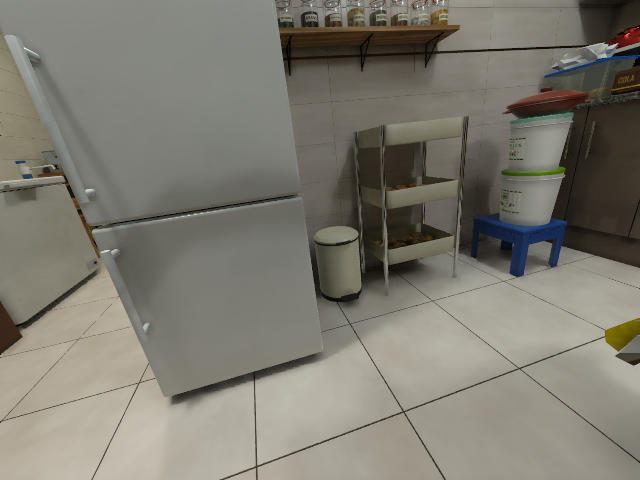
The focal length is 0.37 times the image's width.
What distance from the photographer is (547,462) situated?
2.110 feet

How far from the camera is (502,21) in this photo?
1.489 meters

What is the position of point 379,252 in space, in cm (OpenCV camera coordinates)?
(33.7, 7.1, 143.1)

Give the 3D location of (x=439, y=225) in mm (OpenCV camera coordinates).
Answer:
(856, -104, 1811)

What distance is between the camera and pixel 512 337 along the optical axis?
1036 millimetres

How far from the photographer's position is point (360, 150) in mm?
1499

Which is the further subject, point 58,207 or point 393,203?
point 58,207

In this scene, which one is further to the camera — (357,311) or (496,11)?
(496,11)

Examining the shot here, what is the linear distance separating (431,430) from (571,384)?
507 mm

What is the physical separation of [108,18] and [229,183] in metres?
0.435

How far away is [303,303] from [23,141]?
3.471 m

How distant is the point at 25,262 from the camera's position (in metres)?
1.597

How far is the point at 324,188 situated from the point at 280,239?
29.81 inches

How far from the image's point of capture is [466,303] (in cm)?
127.5

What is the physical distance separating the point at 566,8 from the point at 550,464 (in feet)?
7.888

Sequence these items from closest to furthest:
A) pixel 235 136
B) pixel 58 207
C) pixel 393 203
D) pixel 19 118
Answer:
pixel 235 136, pixel 393 203, pixel 58 207, pixel 19 118

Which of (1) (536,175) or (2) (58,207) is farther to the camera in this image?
(2) (58,207)

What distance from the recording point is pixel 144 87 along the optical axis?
628 millimetres

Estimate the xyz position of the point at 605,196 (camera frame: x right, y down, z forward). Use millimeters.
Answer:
(1622, -247, 1436)

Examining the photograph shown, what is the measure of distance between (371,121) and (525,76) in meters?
1.109

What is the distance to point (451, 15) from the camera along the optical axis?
4.609ft

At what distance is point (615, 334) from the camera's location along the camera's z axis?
0.290 meters

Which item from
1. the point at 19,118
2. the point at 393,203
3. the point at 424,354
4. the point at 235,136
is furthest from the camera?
the point at 19,118
